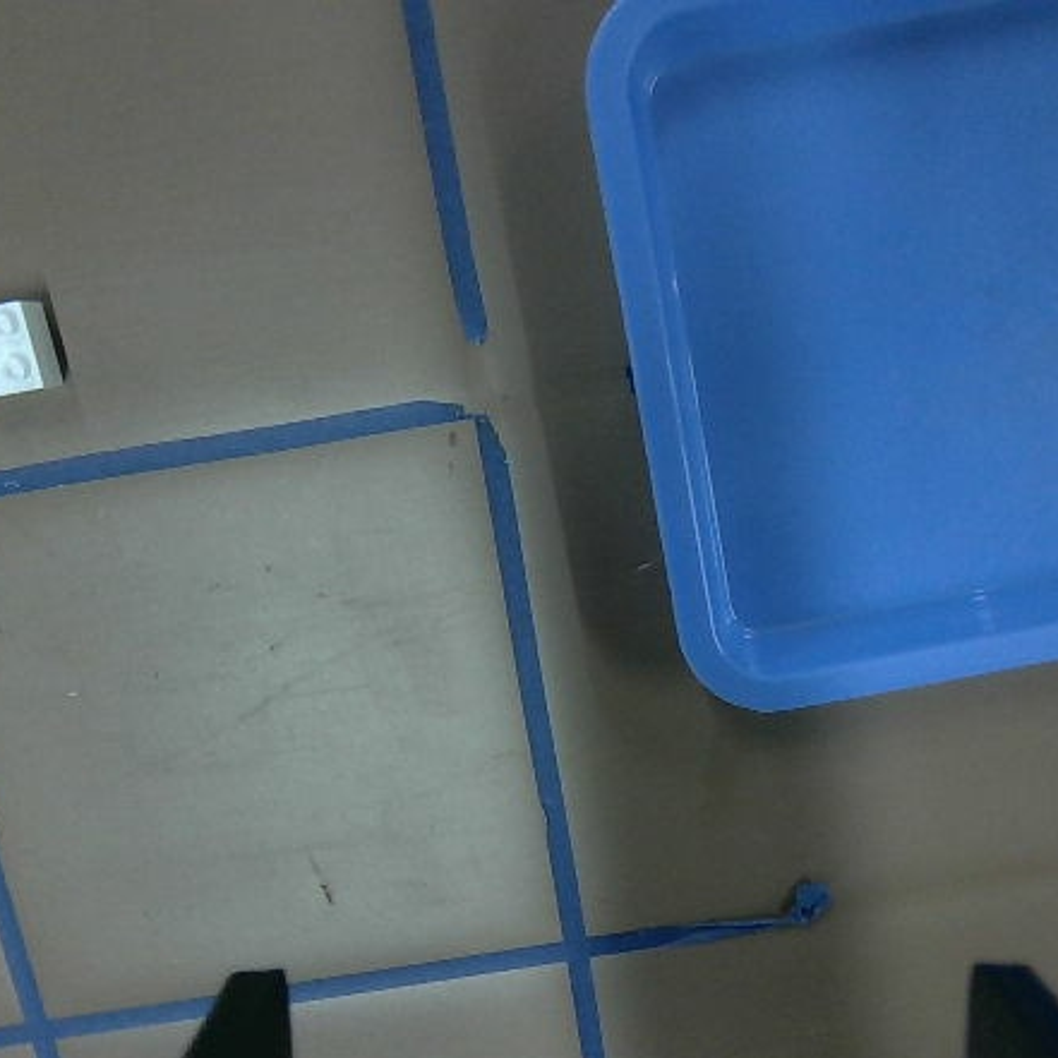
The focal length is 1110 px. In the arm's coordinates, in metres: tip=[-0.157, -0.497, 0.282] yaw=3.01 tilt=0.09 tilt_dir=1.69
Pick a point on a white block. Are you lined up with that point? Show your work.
White block: at (1, 353)
Where the gripper would land: (567, 580)
Gap right in the image ≈ -0.206 m
Gap up in the image ≈ 0.095 m
Image right, in the arm's axes = (cos(yaw), sin(yaw)) = (cos(3.01), sin(3.01)) = (-0.991, 0.131)
Image up, in the arm's axes = (-sin(yaw), cos(yaw)) = (-0.131, -0.991)
Move = gap right × image right + gap up × image up = -0.206 × (-0.991, 0.131) + 0.095 × (-0.131, -0.991) = (0.192, -0.121) m
Goal = tip + move = (-0.157, -0.497) + (0.192, -0.121) = (0.035, -0.618) m
Distance to move = √(0.192² + (-0.121)²) = 0.227 m
Lined up (within 0.02 m)? 0.227 ≥ 0.02, so no
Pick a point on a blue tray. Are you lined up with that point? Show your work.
Blue tray: at (965, 262)
Where the gripper would land: (567, 580)
Gap right in the image ≈ 0.152 m
Gap up in the image ≈ 0.120 m
Image right, in the arm's axes = (cos(yaw), sin(yaw)) = (cos(3.01), sin(3.01)) = (-0.991, 0.131)
Image up, in the arm's axes = (-sin(yaw), cos(yaw)) = (-0.131, -0.991)
Move = gap right × image right + gap up × image up = 0.152 × (-0.991, 0.131) + 0.120 × (-0.131, -0.991) = (-0.166, -0.099) m
Goal = tip + move = (-0.157, -0.497) + (-0.166, -0.099) = (-0.323, -0.596) m
Distance to move = √((-0.166)² + (-0.099)²) = 0.193 m
Lined up (within 0.02 m)? 0.193 ≥ 0.02, so no
